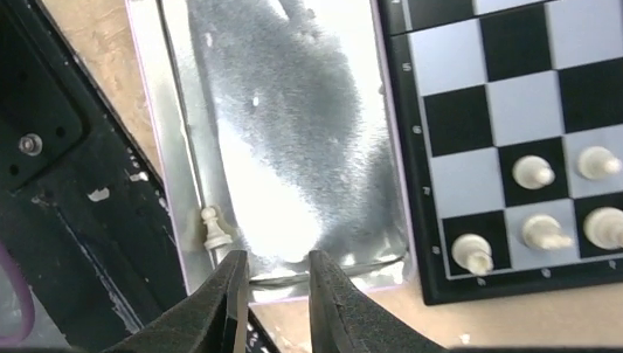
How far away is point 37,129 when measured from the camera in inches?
11.66

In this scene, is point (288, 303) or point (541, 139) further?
point (288, 303)

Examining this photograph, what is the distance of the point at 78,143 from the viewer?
0.298 m

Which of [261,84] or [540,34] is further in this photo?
[261,84]

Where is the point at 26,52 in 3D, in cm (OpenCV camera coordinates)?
(-16.8, -7.4, 29.4)

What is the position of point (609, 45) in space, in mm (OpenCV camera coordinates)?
(139, -61, 248)

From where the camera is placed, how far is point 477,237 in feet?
0.847

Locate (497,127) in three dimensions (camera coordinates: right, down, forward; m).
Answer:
(0.091, -0.024, 0.258)

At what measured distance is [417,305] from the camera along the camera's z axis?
0.287m

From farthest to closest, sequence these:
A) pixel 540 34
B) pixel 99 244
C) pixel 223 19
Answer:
pixel 99 244
pixel 223 19
pixel 540 34

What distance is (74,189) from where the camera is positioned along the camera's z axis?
11.93 inches

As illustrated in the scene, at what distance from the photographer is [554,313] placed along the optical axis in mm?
278

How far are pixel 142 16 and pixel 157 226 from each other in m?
0.119

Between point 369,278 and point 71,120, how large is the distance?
19.5cm

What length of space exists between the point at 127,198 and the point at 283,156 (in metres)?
0.099

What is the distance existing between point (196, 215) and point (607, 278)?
0.217m

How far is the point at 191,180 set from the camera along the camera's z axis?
0.290 m

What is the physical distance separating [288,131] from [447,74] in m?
0.088

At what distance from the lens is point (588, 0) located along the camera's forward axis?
0.811 feet

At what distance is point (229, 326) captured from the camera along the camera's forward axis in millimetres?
95

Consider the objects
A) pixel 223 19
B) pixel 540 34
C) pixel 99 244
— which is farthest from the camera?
pixel 99 244

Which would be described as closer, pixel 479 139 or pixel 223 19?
pixel 479 139

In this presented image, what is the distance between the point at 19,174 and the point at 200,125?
0.386 feet
